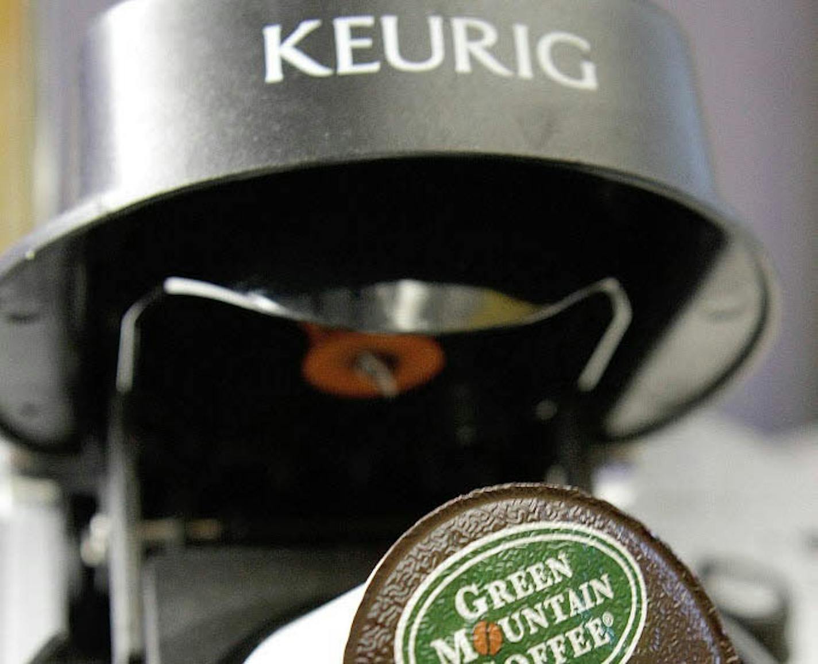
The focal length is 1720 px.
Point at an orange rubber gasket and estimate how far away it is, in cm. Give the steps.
Location: (350, 346)
Edges: (303, 362), (443, 359)
Size in pixels = √((443 − 303)² + (362 − 359)²) = 140 px
Physical size ≈ 2.5 cm
Depth = focal length × physical size / size in pixels = 1720 × 2.5 / 140 = 30.7 cm
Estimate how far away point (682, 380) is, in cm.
32.3
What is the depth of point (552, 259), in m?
0.287
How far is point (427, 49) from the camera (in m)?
0.258
